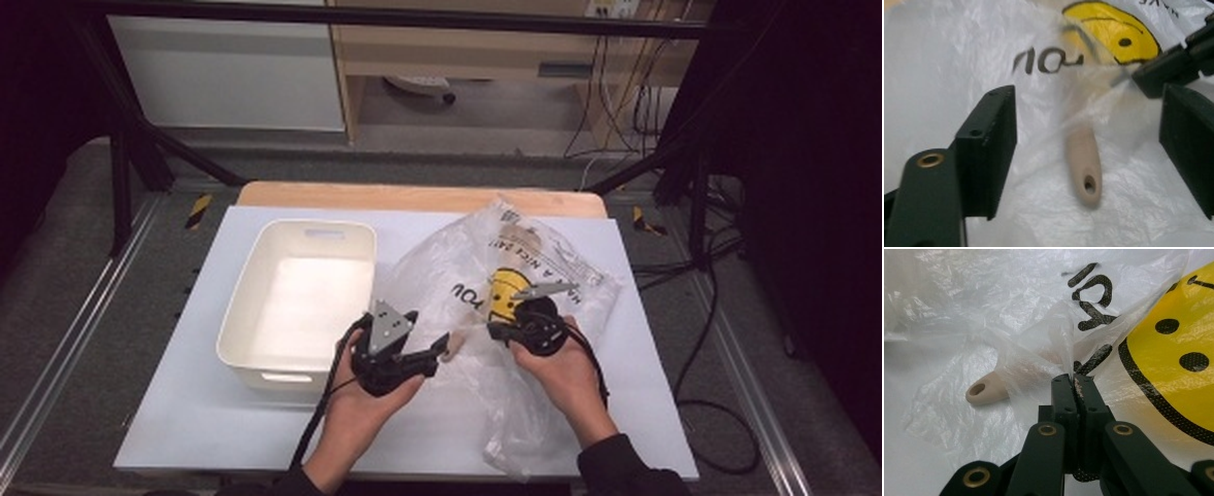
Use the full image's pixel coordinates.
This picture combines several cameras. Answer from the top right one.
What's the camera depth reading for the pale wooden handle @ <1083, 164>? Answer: 20.4 centimetres
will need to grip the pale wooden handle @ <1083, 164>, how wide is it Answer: 2.3 centimetres
